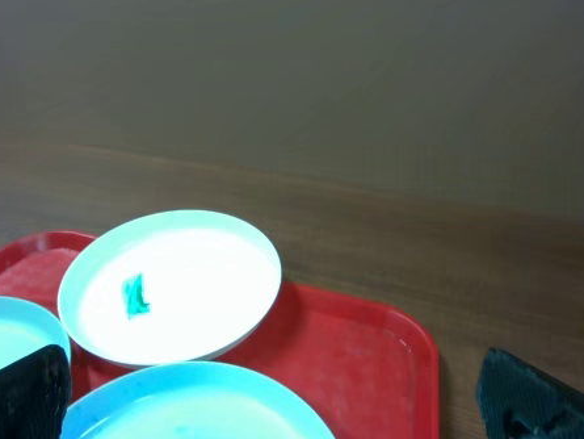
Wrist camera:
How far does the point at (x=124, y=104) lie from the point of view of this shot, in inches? Around 26.0 inches.
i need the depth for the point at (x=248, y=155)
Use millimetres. Around 647 millimetres.
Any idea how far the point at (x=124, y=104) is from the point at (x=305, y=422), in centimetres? Around 57.1 centimetres.
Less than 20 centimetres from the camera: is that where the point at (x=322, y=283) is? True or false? False.
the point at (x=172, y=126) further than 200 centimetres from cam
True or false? False.
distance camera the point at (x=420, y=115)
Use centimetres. Around 55.9 centimetres.
